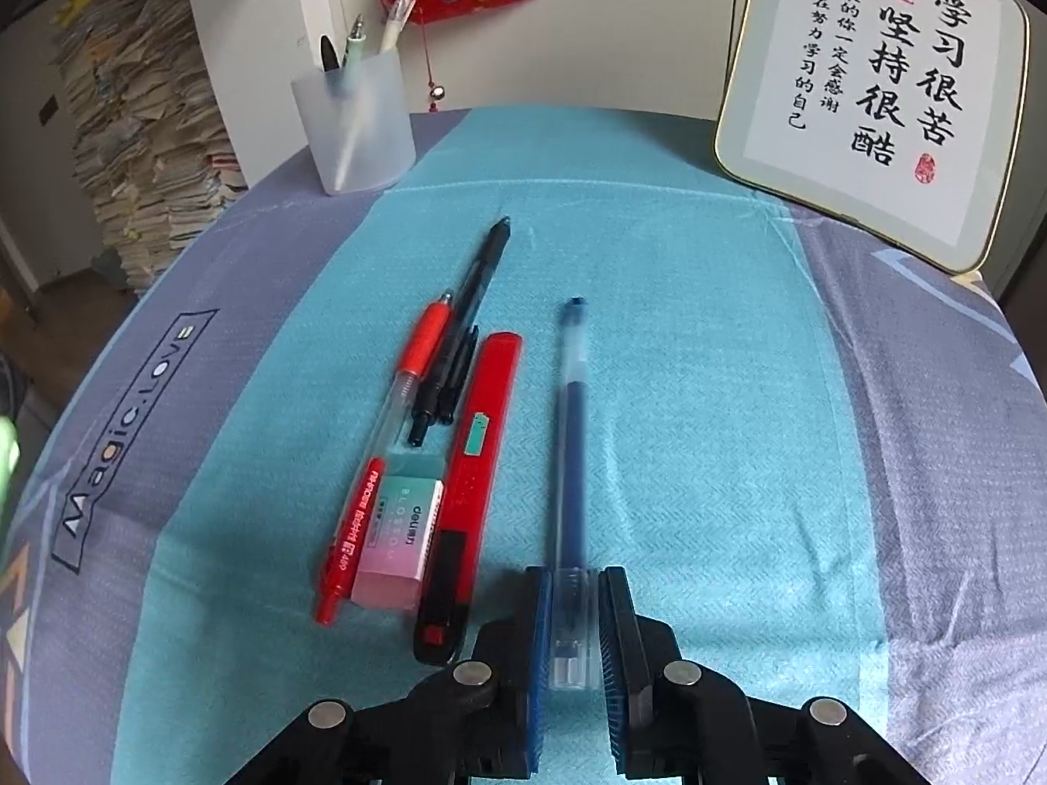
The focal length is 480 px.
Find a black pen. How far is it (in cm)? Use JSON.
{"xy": [465, 317], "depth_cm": 17.9}
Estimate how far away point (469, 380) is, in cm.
16.9
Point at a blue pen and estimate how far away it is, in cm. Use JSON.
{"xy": [573, 456], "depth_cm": 14.9}
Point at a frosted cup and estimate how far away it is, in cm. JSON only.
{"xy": [356, 123], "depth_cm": 22.2}
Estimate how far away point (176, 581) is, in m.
0.123
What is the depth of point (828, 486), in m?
0.143
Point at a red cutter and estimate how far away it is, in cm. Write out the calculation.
Location: (473, 487)
Endpoints: (443, 492), (491, 501)
Span in pixels = sqrt((491 - 443)^2 + (501 - 492)^2) = 49 px
Actual span ≈ 1.5 cm
Distance = focal length * actual span / span in pixels = 480 * 1.5 / 49 = 14.7 cm
